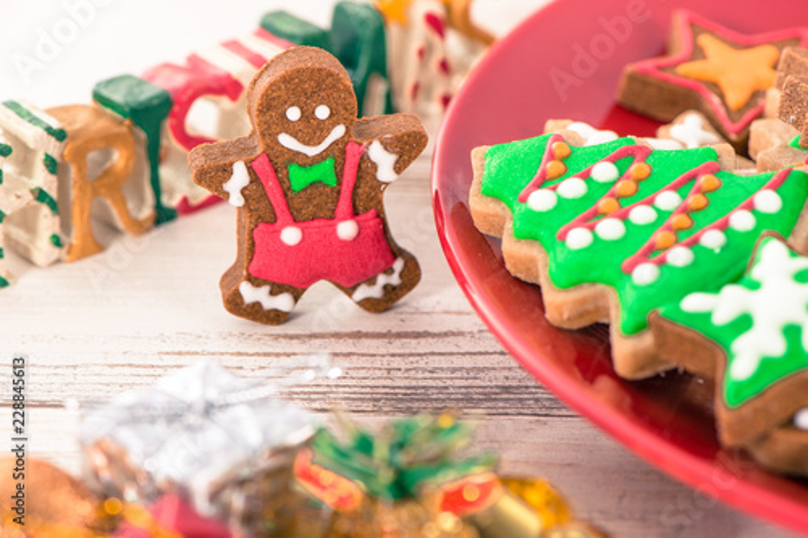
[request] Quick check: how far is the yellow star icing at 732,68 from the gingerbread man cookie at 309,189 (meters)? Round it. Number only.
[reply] 0.17
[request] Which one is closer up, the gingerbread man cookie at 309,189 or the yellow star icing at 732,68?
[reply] gingerbread man cookie
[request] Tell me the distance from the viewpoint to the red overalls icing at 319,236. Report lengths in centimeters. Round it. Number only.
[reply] 46
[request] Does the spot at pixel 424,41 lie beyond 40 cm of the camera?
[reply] yes
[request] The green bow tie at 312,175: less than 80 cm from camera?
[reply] yes
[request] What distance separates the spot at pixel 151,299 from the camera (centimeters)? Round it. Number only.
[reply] 49
